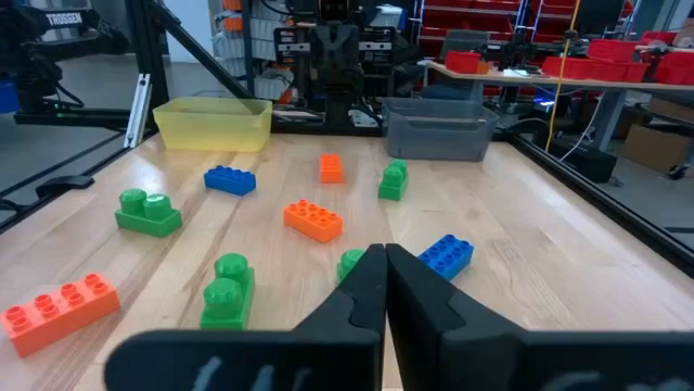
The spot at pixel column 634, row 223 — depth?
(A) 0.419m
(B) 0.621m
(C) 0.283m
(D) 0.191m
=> (A) 0.419m
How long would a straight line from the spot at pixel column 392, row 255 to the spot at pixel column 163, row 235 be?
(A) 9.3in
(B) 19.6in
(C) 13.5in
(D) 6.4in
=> (C) 13.5in
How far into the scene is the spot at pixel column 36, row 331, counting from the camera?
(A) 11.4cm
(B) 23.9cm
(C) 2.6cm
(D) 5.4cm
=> (B) 23.9cm
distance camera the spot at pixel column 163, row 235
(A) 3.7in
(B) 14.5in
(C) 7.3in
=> (B) 14.5in
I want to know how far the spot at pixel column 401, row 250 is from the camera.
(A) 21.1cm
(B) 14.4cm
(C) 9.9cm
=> (C) 9.9cm
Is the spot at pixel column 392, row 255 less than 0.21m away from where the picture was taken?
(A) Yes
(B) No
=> (A) Yes
